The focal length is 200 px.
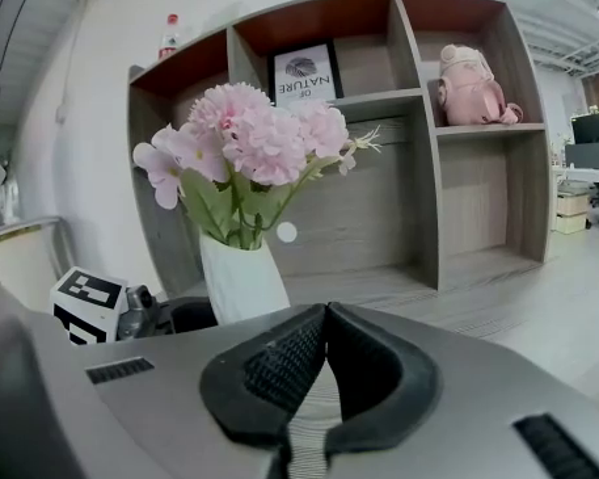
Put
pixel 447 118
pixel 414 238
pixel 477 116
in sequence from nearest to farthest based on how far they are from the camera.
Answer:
pixel 477 116 < pixel 447 118 < pixel 414 238

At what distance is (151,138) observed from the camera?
17.33 inches

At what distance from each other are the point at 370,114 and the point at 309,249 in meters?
0.337

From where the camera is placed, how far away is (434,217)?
0.291m

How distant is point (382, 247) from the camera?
0.446m

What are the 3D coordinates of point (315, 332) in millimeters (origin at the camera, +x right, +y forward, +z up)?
(7, 102, -49)

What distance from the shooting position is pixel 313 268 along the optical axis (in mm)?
507

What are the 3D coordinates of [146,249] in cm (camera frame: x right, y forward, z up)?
(-40.4, 46.9, -4.2)

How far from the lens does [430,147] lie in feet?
0.803

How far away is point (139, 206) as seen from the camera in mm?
438

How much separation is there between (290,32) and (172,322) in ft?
1.782

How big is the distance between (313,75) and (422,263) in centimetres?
47.9

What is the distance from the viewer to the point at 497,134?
9.11 inches

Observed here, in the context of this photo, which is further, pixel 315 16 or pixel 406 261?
pixel 406 261

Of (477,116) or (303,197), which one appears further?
(303,197)

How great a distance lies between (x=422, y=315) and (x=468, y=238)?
28.3 centimetres

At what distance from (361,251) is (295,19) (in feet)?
1.754

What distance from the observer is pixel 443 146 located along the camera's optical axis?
0.340 meters

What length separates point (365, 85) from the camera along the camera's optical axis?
34.0cm

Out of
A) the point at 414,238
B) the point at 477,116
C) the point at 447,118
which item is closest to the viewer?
the point at 477,116

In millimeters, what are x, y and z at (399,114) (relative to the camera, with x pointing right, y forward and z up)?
(202, 318, 250)

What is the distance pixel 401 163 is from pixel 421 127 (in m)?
0.116

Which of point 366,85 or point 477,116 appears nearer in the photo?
point 477,116
